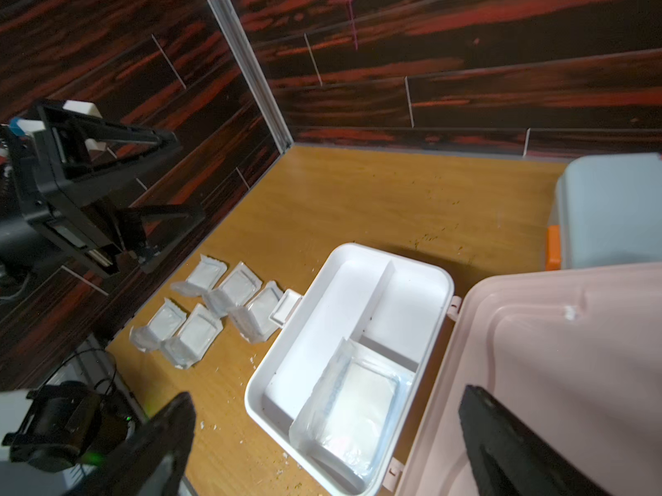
Prompt: Looking at the gripper, is the lid at (590, 348) off to its left or its right?
Response: Right, I think.

Prompt: How far must the jaws travel forward to reach the level of the lid at (590, 348) (centimeters)?
Response: 8.3 cm ahead.

